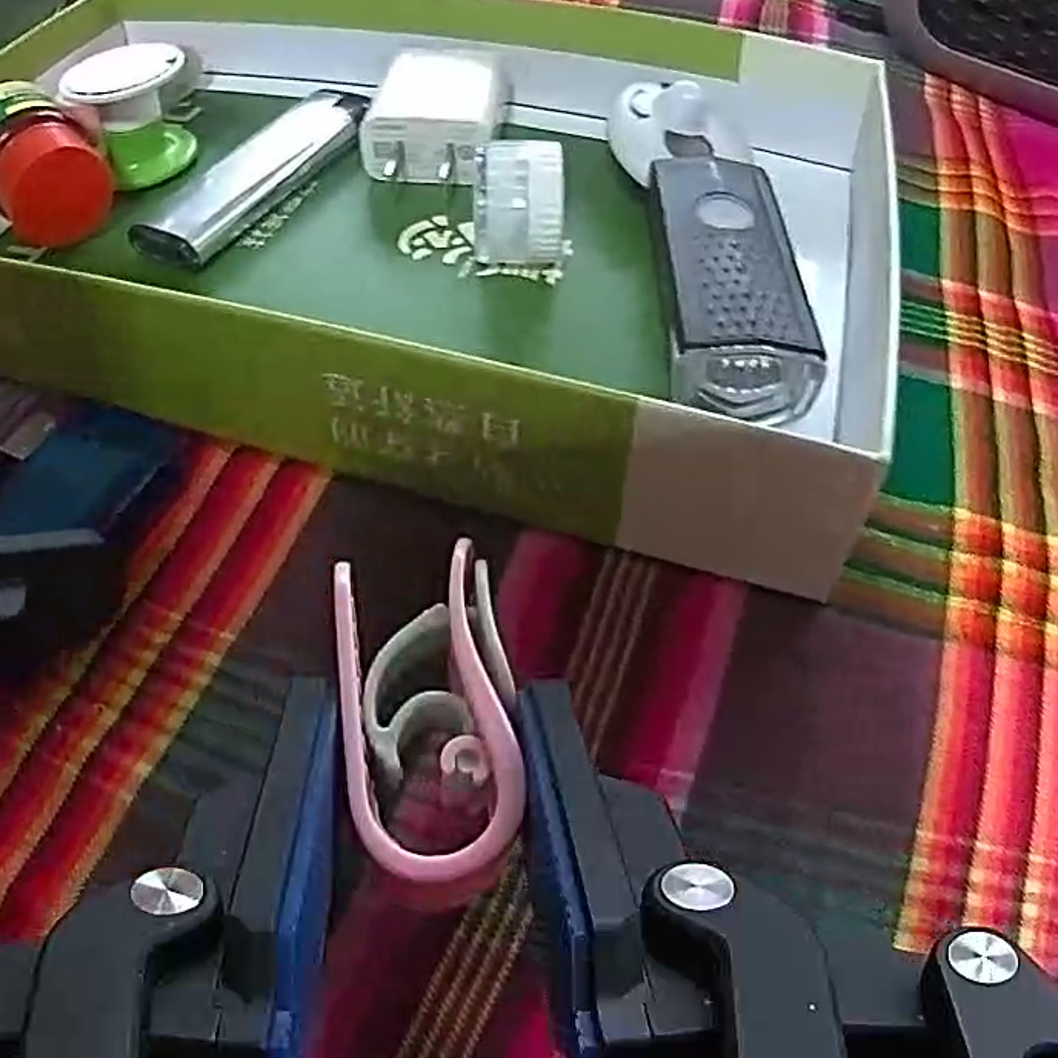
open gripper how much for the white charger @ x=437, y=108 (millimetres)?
approximately 33mm
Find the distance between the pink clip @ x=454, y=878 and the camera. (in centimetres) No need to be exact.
approximately 10cm
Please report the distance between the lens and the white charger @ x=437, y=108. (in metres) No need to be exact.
approximately 0.22m
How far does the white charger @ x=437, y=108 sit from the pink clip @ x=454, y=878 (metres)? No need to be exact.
approximately 0.18m
